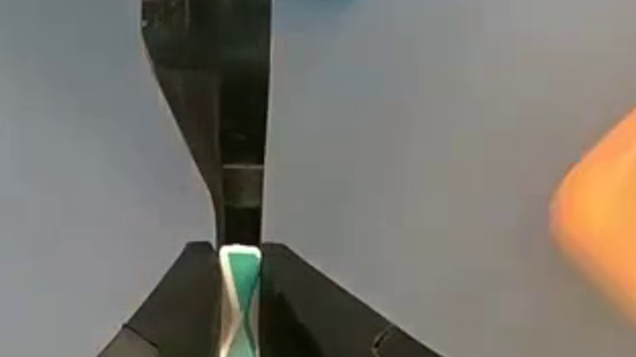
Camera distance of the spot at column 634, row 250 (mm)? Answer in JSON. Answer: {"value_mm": 255}
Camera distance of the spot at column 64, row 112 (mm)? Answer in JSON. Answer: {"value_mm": 255}
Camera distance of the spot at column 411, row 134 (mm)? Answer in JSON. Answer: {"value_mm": 259}
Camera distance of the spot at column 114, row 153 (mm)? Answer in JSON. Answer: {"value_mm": 254}
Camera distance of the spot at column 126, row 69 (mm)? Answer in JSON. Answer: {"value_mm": 257}
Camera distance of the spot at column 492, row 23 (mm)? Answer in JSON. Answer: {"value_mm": 263}
